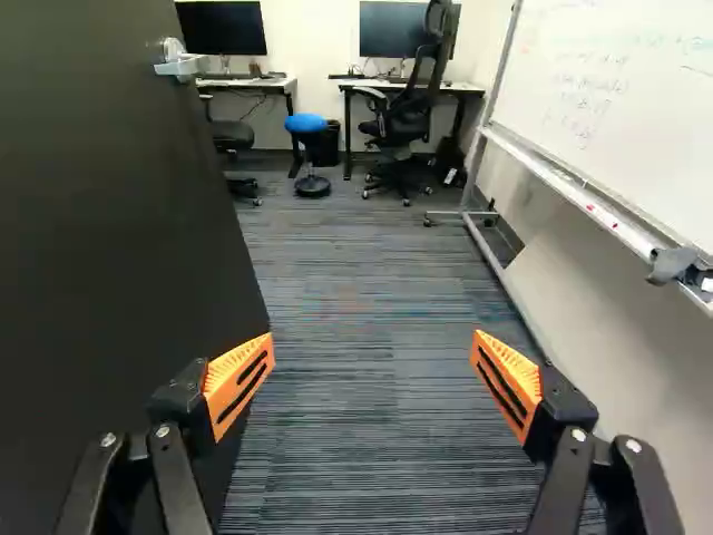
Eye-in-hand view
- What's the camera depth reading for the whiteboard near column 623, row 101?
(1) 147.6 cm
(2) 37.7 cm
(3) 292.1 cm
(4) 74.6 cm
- (4)
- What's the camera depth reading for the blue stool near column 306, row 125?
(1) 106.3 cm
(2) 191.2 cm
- (2)
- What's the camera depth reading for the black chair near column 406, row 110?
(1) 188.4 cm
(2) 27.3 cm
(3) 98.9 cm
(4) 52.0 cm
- (1)
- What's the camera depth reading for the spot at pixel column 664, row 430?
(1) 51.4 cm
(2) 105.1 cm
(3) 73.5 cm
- (3)
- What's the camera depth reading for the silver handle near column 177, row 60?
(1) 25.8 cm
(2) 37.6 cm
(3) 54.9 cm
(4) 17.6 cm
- (3)
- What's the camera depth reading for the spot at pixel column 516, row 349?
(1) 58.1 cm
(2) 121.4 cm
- (2)
